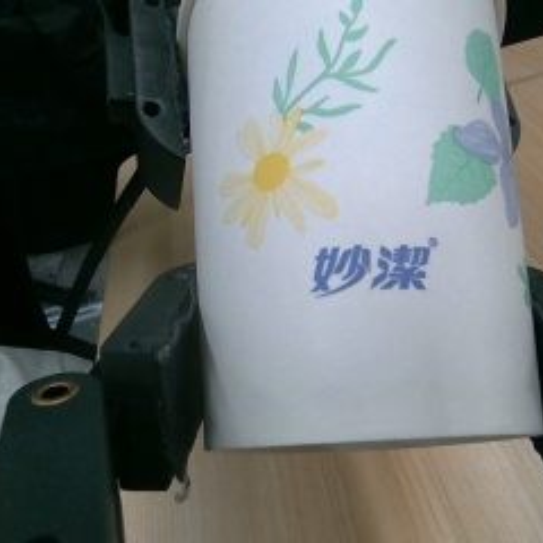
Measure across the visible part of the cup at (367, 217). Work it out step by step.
Physical size ≈ 5.4 cm
Edges: (195, 229), (517, 208)
Size in pixels = √((517 − 195)² + (229 − 208)²) = 323 px
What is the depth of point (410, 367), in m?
0.069
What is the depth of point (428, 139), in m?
0.074
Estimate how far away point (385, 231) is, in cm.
7.1
